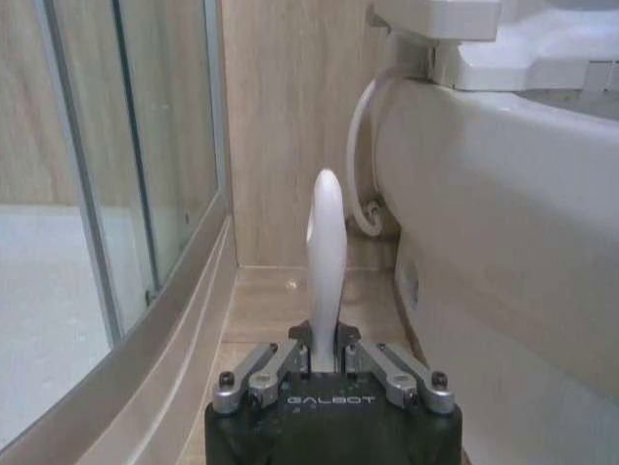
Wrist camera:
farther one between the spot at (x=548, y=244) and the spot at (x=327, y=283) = The spot at (x=548, y=244).
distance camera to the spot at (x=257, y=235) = 80.4 cm.
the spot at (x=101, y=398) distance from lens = 32.8 cm.
